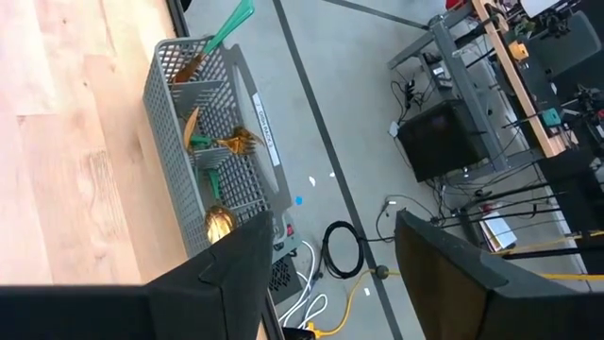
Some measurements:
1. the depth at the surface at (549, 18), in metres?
2.324 metres
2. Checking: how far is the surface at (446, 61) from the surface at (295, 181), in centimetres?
155.0 centimetres
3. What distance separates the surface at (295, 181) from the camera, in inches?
67.7 inches
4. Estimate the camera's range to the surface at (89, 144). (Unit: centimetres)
45.3 centimetres
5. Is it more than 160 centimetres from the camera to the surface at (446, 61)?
yes
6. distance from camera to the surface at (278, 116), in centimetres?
179.9 centimetres
